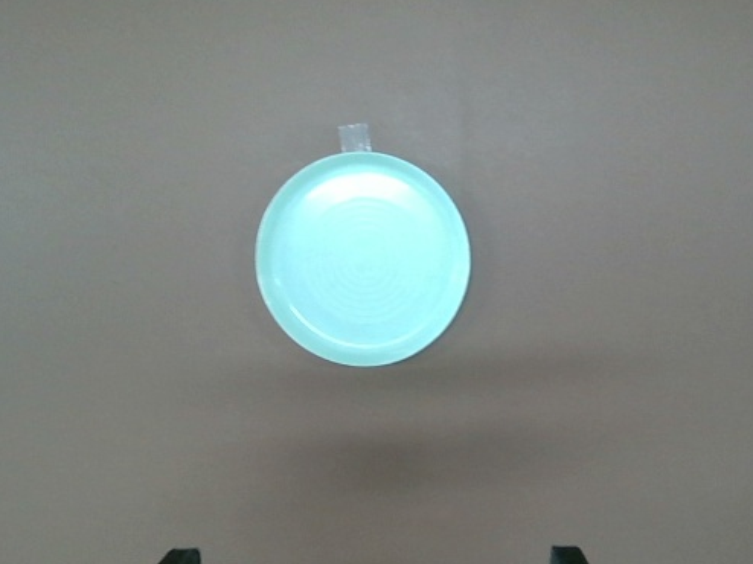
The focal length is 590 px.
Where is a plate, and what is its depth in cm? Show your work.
Location: (363, 243)
Opposite edges: (256, 259), (470, 259)
Size in pixels = 470 - 256 = 214 px
True size ~ 18.7 cm
Depth = focal length * true size / size in pixels = 590 * 18.7 / 214 = 51.6 cm
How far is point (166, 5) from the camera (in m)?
0.49
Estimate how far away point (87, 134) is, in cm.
50.8
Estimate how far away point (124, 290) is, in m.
0.53
